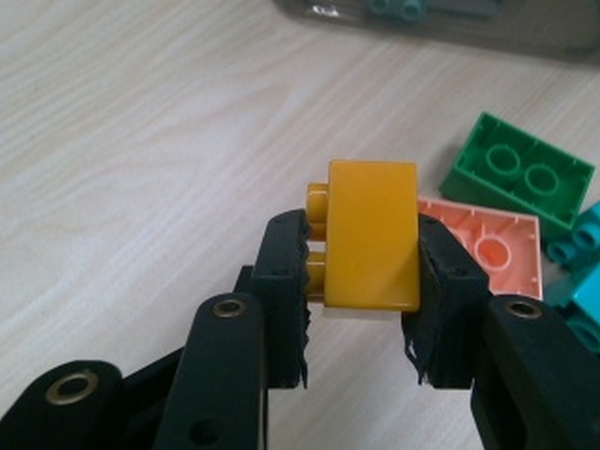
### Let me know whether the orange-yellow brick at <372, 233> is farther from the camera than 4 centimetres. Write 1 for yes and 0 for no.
1

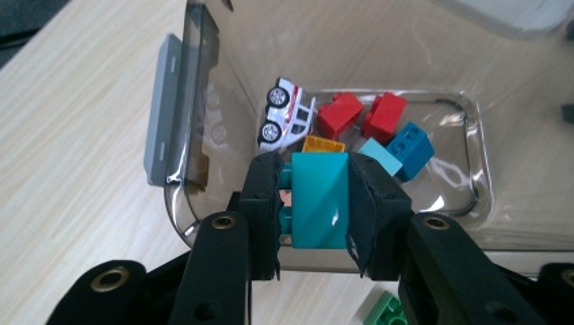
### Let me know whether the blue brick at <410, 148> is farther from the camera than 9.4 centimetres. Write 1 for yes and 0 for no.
1

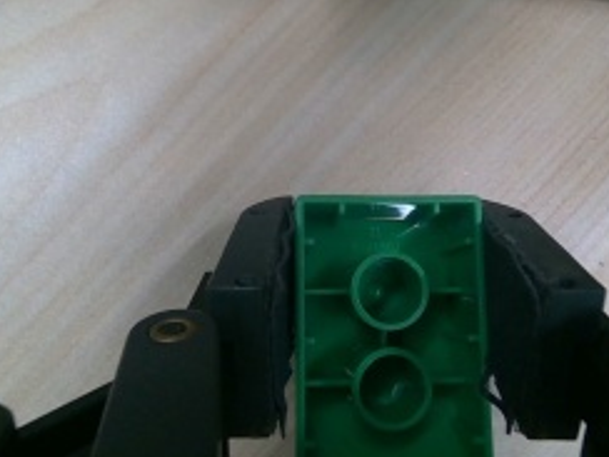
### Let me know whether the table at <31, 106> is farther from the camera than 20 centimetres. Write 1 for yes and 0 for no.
0

